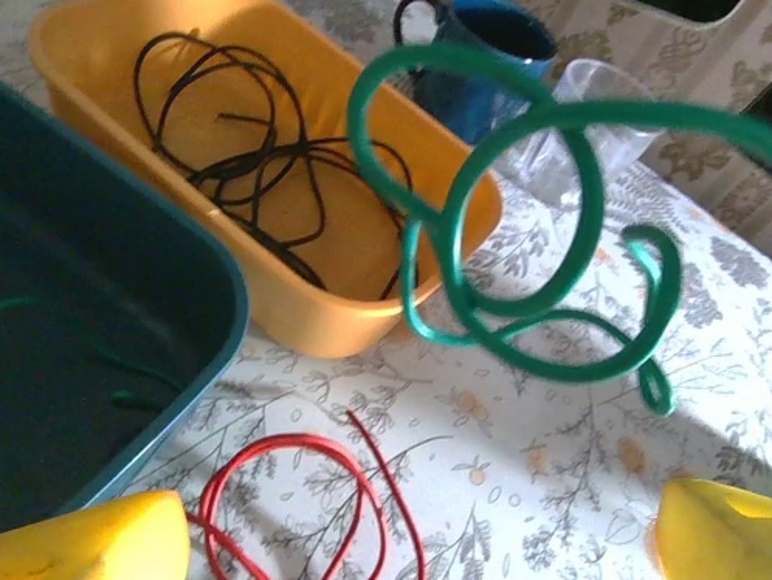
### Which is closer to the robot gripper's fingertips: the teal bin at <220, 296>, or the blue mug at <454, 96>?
the teal bin

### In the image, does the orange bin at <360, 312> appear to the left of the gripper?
yes

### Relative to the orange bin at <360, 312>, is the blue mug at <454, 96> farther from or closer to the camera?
farther

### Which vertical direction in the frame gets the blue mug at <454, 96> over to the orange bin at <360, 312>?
down

